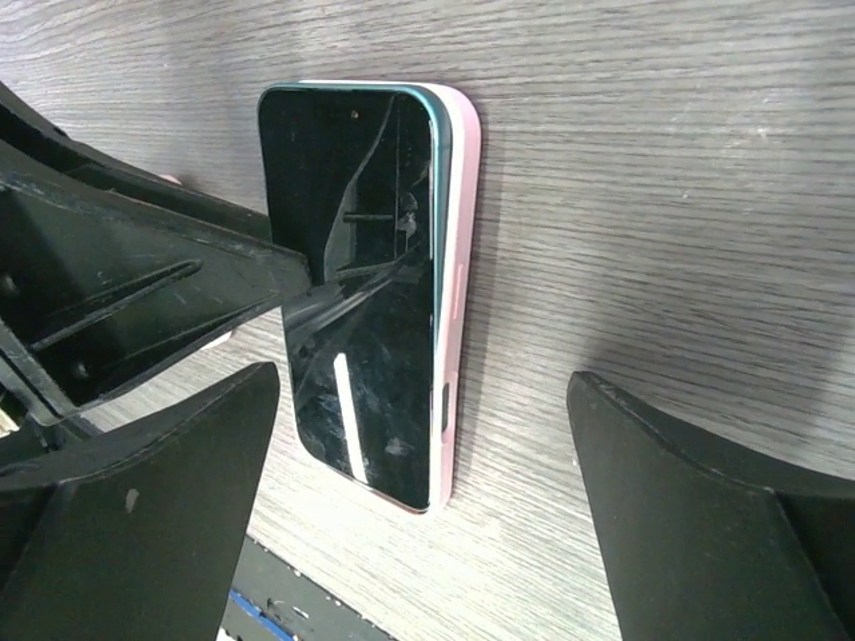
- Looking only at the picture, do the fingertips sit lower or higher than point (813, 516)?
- The fingertips are higher in the picture.
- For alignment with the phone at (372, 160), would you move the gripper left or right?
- Going by the photo, left.
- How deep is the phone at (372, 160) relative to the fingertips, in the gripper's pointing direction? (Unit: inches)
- Looks like 2 in.
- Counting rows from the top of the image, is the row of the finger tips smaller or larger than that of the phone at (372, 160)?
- The row number is larger for the finger tips.
